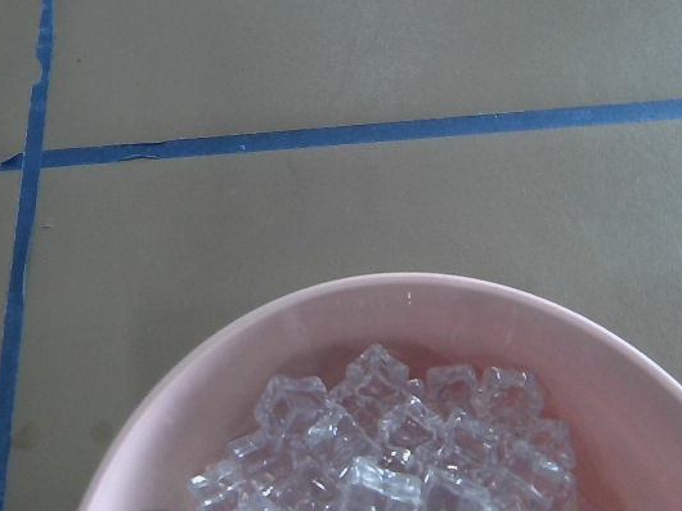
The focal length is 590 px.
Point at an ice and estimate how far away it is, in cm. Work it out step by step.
Location: (449, 382)
Edge pixels: (426, 390), (475, 390)
Span in the image = 475 - 426 = 49 px
True span ≈ 1.8 cm
Distance = focal length · true span / span in the image = 590 · 1.8 / 49 = 21.7 cm
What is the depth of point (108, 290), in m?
0.293
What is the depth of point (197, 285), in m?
0.289
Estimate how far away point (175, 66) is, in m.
0.327
